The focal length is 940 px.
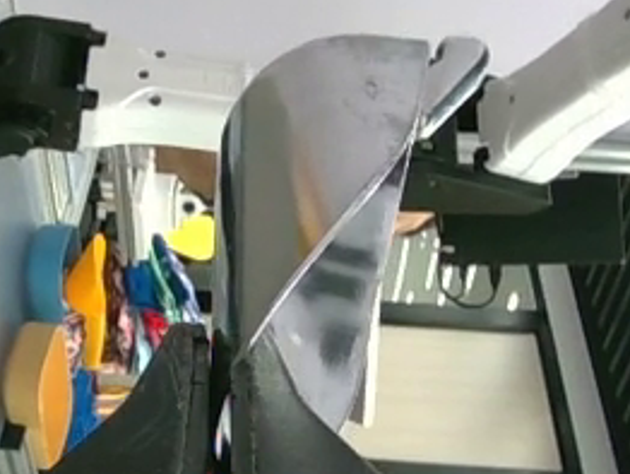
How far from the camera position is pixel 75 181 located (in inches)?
48.71

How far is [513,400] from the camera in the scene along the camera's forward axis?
177.27 inches

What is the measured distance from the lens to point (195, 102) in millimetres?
608

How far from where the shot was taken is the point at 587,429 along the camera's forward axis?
4.334 metres

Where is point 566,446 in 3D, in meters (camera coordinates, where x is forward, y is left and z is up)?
(4.321, -1.105, -0.928)

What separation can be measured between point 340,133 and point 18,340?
35.42 inches

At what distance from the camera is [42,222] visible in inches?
42.42

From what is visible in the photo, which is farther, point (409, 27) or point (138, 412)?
point (409, 27)

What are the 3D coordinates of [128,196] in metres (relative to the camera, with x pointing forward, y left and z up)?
(1.539, 0.311, 0.068)

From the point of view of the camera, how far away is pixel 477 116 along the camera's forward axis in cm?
65.6

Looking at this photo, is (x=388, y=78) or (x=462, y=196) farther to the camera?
(x=462, y=196)

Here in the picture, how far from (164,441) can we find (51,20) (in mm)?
543

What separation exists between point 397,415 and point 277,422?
436.5 centimetres

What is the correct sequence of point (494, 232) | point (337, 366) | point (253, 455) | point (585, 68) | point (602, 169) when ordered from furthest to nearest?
point (494, 232)
point (602, 169)
point (585, 68)
point (337, 366)
point (253, 455)

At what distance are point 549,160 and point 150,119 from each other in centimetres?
26.2

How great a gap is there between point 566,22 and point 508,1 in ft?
0.208

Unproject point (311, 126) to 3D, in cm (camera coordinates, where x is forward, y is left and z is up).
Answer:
(14.7, 0.1, 1.7)

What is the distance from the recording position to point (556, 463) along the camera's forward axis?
4.312 metres

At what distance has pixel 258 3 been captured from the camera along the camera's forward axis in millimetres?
917

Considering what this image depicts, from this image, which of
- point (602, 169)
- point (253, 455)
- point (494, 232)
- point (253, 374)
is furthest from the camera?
point (494, 232)

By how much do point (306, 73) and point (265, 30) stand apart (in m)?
0.802

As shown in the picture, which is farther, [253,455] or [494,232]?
[494,232]

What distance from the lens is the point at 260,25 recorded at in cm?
93.5
